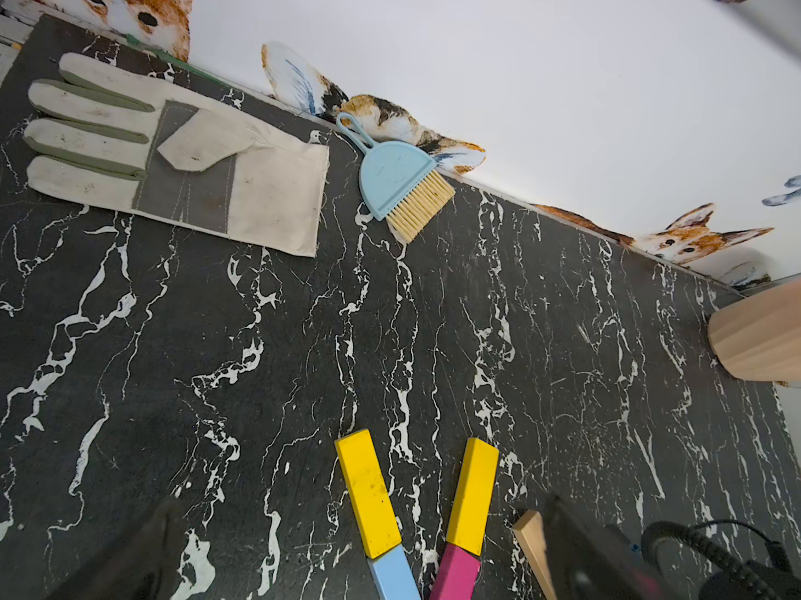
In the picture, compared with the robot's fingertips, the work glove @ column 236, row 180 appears higher.
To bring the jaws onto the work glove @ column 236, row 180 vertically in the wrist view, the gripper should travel 1 in up.
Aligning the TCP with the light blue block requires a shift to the right.
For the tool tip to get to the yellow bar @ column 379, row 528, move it 0 in to the right, 8 in down and 5 in forward.
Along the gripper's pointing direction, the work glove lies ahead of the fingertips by 12 in.
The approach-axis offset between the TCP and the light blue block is 4 in.
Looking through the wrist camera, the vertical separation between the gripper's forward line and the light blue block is 9 in down.
